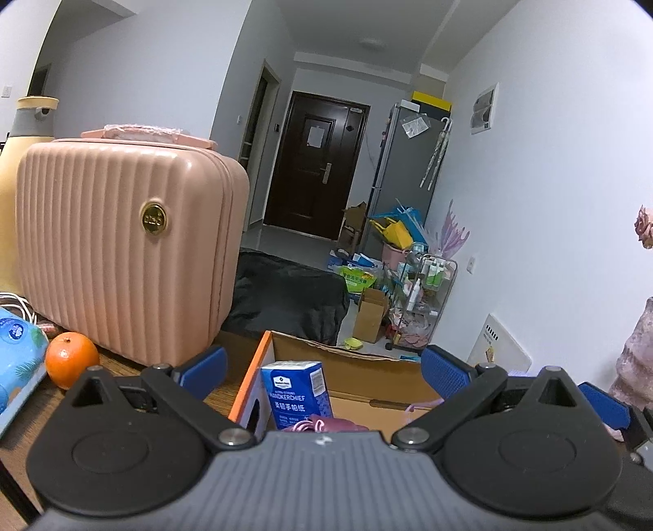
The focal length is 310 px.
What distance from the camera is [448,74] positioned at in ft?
9.046

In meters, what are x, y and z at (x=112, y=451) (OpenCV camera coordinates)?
(-0.044, 0.037, 0.044)

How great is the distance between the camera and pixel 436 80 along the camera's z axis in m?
2.851

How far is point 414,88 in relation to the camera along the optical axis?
10.083 feet

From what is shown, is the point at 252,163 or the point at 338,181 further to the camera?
the point at 338,181

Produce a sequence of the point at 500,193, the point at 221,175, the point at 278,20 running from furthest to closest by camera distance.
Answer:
the point at 278,20
the point at 500,193
the point at 221,175

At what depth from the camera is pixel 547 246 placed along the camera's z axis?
0.956m

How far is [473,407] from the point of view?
0.069 m

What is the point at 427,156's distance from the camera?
258.8 cm

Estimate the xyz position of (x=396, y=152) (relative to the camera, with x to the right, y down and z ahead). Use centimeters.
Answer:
(66.0, -109.9, 260.0)

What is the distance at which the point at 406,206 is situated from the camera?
8.993 feet

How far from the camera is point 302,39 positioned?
3.139 meters

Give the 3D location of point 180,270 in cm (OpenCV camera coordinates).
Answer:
(-12.4, -0.2, 24.3)

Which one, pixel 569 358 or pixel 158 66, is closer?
pixel 569 358

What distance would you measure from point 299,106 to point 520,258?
4.011 m

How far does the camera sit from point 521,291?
1.089 metres

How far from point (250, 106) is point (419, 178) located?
1.901 metres

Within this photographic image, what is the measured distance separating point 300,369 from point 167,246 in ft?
0.500

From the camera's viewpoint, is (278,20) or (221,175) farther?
(278,20)

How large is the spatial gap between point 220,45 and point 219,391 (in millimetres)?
2741

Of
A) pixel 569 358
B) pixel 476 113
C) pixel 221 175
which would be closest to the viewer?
pixel 221 175

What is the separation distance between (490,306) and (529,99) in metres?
1.116

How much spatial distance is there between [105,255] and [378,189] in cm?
267.0
